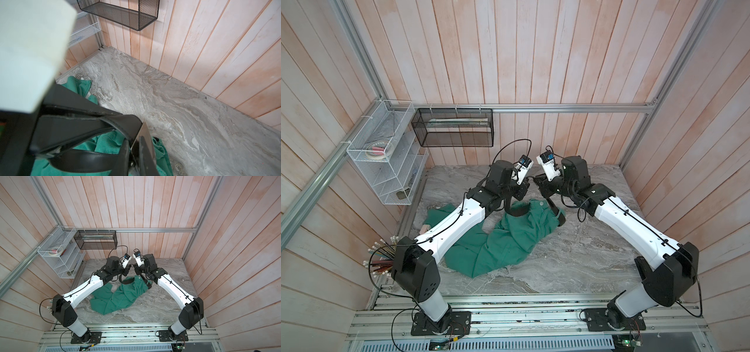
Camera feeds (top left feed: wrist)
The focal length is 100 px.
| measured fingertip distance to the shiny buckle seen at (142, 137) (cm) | 1.2 |
